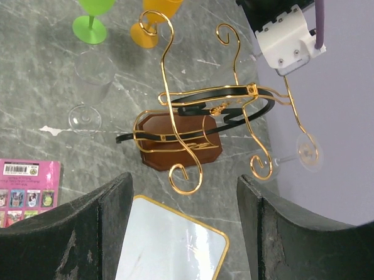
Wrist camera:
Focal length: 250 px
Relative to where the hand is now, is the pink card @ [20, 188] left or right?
Left

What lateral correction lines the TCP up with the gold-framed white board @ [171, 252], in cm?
3.8cm to the left

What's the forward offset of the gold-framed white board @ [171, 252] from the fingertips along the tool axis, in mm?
56mm

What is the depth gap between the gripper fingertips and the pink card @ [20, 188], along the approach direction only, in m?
0.138m

